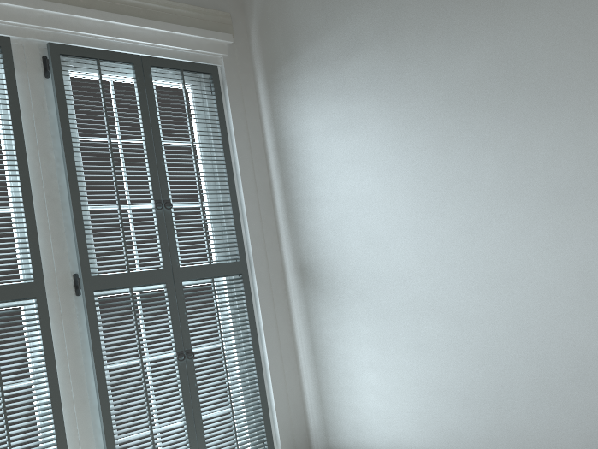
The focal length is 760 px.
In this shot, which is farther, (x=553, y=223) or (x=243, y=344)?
(x=243, y=344)

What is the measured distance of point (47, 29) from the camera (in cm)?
320

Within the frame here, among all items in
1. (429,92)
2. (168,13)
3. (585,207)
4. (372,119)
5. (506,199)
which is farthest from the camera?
(168,13)

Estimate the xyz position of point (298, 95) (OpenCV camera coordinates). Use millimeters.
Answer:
(-3, -623, 3714)

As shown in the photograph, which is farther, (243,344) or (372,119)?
(243,344)

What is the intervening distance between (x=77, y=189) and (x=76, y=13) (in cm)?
75

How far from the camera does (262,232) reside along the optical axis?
3807 mm

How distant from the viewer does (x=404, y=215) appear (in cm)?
328

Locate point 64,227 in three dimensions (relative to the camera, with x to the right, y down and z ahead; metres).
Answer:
(-0.95, 0.02, 3.12)

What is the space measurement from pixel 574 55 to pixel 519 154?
0.40 meters

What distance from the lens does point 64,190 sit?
3.16 meters

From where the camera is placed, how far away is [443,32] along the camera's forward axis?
3102mm

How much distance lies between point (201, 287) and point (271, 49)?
1.25 meters

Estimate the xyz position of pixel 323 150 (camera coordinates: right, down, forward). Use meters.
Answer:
(0.12, -0.35, 3.61)

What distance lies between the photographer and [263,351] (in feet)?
12.2

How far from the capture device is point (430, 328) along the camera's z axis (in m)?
3.20

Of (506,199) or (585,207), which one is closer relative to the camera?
(585,207)

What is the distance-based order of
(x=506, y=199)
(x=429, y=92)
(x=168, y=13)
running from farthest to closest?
1. (x=168, y=13)
2. (x=429, y=92)
3. (x=506, y=199)

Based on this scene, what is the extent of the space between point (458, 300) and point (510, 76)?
2.99ft

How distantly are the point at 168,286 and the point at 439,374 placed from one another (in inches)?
48.7

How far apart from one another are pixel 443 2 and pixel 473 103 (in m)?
0.43

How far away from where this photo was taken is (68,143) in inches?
124

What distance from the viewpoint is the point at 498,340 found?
2966 mm
